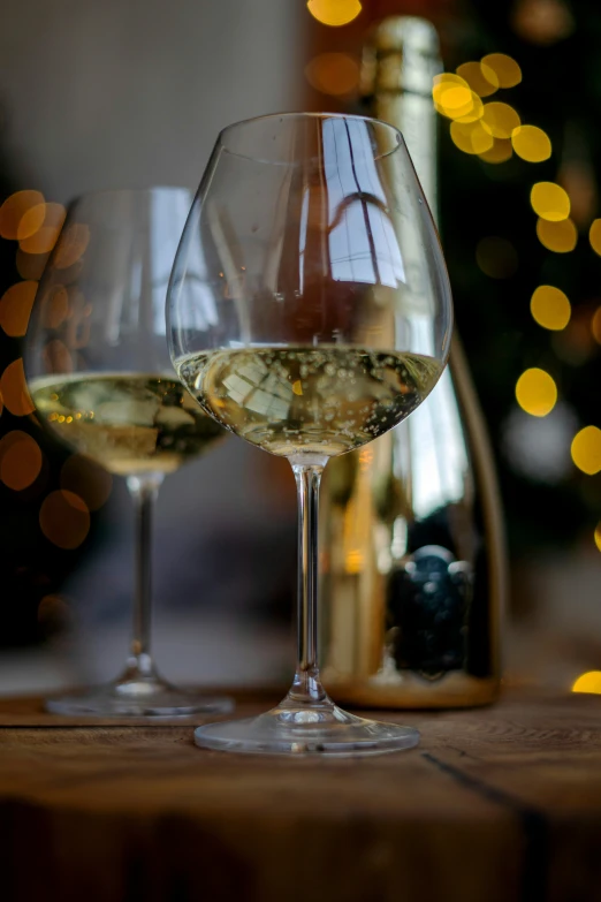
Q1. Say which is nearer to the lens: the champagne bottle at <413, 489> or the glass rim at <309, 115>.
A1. glass rim

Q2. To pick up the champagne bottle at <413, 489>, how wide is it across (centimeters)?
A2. 7.6

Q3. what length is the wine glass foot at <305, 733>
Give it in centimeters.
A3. 7.6

